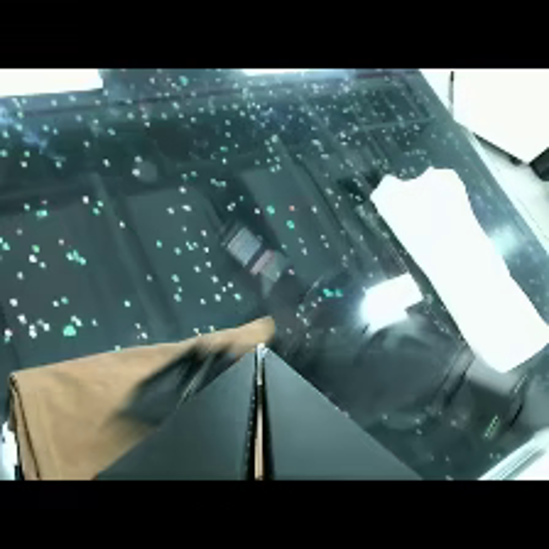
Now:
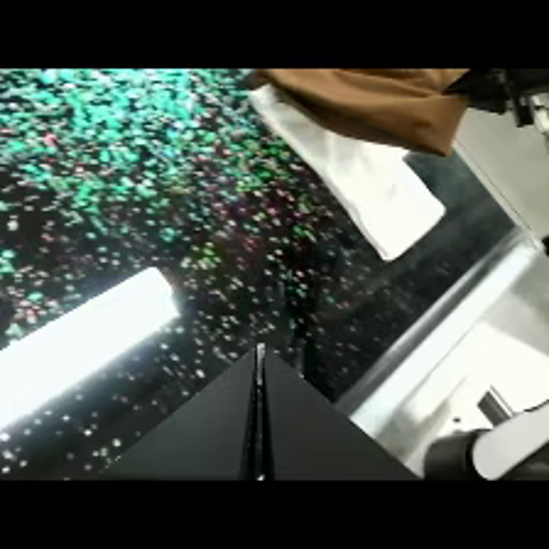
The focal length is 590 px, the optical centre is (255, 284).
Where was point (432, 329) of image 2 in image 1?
[534, 456]
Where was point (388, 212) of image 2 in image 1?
[498, 329]
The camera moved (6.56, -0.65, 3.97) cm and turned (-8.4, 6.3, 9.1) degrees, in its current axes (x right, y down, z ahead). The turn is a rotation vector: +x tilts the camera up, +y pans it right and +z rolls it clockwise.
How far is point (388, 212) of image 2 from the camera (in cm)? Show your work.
In image 1: (498, 329)
Lens distortion: small
Corrected for the turn = (498, 329) rotated by (8.4, -6.3, -9.1) degrees = (423, 210)
Parallax in x = 423 - 388 = 35 px
Pixels from centre = 423 - 255 = 168 px
Depth = (focal length · move right - pixels from centre · move ahead) / parallax = (590 · 6.56 - 168 · 3.97) / 35 = (3870.4 - 666.96) / 35 = 3203.44 / 35 = 91.5 cm
